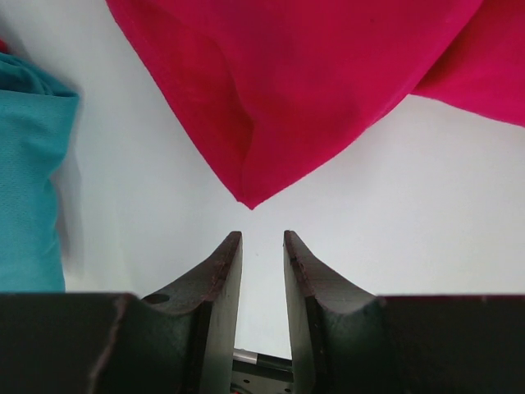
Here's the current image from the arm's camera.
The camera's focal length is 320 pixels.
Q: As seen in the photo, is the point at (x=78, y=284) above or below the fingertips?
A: Below
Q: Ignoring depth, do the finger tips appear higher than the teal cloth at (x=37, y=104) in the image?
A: No
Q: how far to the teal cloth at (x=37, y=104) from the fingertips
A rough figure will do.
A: About 0.14 m
